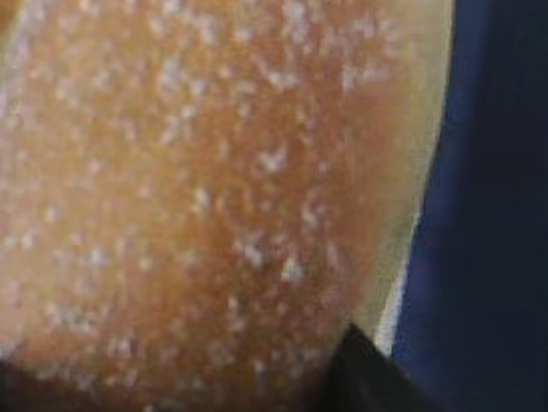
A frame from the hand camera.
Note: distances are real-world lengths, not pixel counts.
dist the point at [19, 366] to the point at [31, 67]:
3 cm
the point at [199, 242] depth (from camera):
10 cm
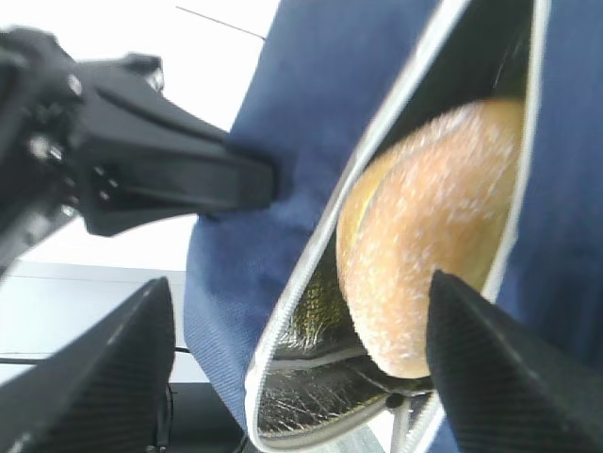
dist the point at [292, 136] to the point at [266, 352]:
8 cm
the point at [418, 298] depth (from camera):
15 cm
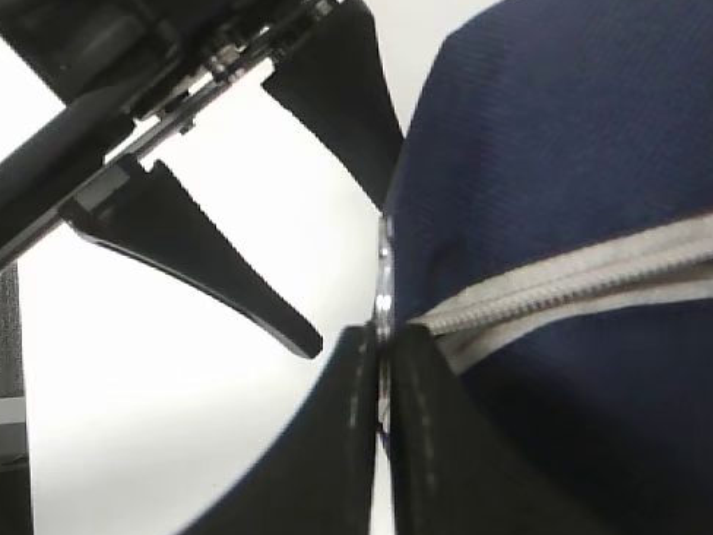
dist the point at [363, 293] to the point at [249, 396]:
7 cm
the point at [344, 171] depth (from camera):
39 cm
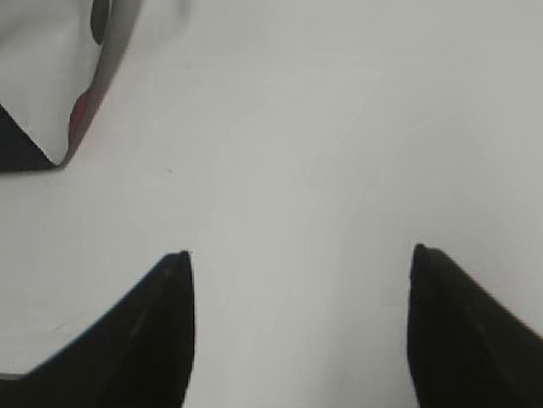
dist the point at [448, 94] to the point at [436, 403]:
34 cm
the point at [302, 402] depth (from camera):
33 cm
